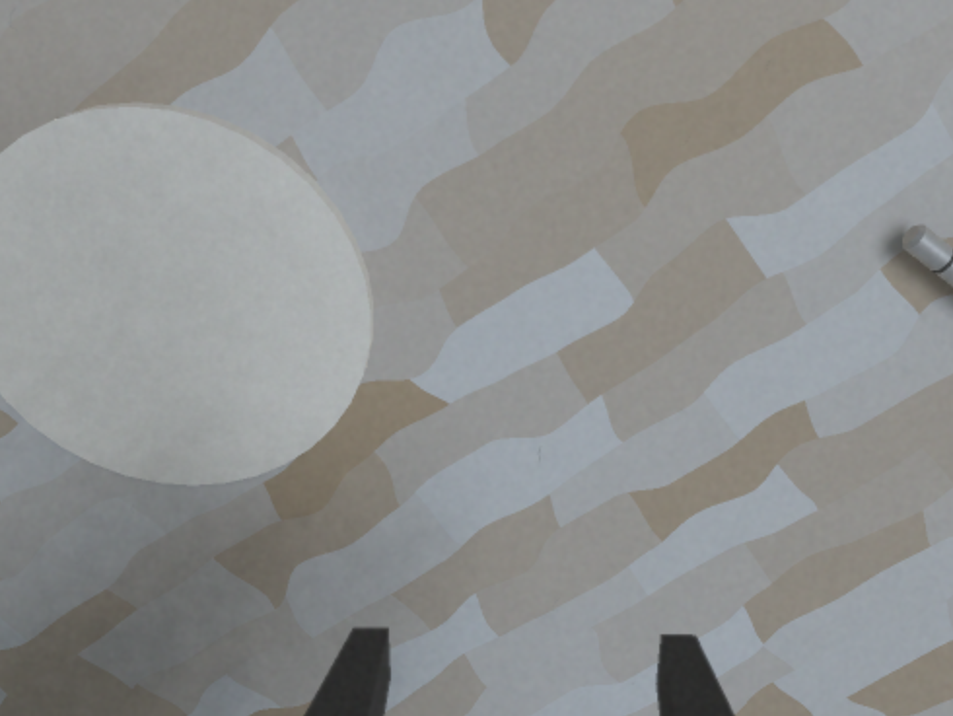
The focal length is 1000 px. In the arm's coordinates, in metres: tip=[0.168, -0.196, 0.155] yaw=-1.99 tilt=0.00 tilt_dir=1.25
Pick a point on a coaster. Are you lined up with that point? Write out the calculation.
Coaster: at (162, 292)
Spot straight below the gripper: (537, 267)
Gap right in the image ≈ -0.080 m
Gap up in the image ≈ -0.007 m
Image right, in the arm's axes = (cos(yaw), sin(yaw)) = (cos(-1.99), sin(-1.99)) = (-0.407, -0.913)
Image up, in the arm's axes = (-sin(yaw), cos(yaw)) = (0.913, -0.407)
Move = gap right · image right + gap up · image up = -0.080 · (-0.407, -0.913) + (-0.007) · (0.913, -0.407) = (0.026, 0.076) m
New position = tip + move = (0.168, -0.196) + (0.026, 0.076) = (0.194, -0.120) m
Distance to move = √(0.026² + 0.076²) = 0.080 m
Lined up (within 0.02 m)? 0.080 ≥ 0.02, so no
